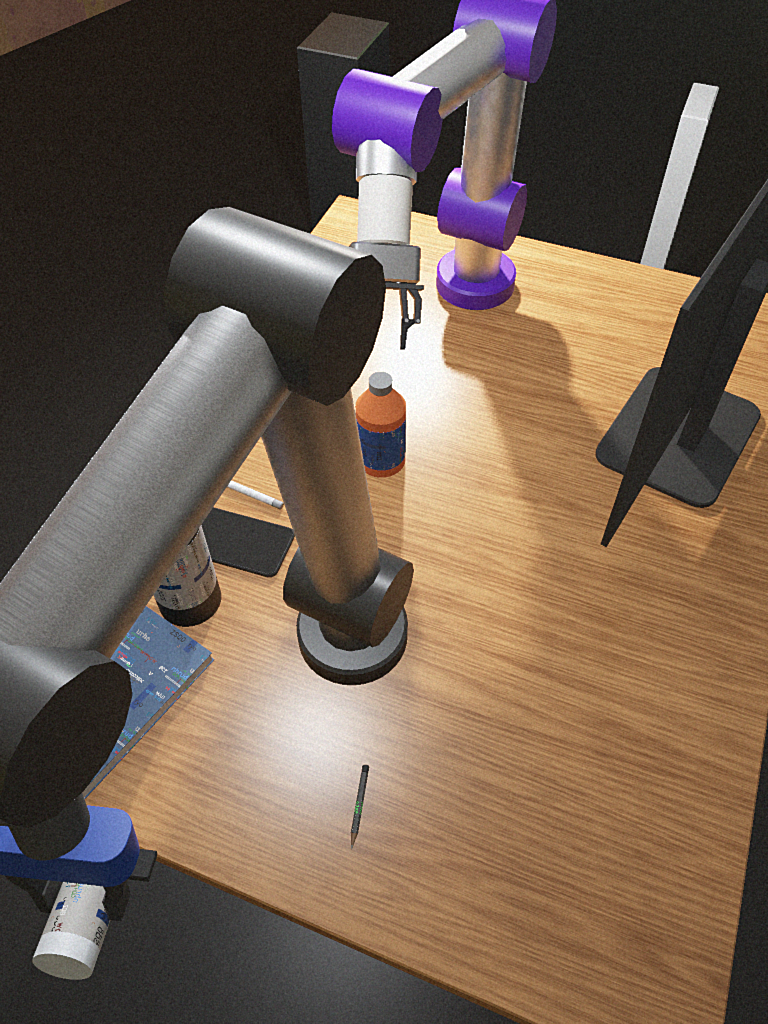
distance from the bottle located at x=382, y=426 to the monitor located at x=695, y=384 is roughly 38.5 centimetres
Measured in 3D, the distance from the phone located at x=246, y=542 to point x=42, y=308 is 204.6 centimetres.
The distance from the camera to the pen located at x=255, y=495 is 113.1 centimetres.
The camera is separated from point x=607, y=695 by 96.7 centimetres.
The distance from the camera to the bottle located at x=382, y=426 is 107.9 centimetres.
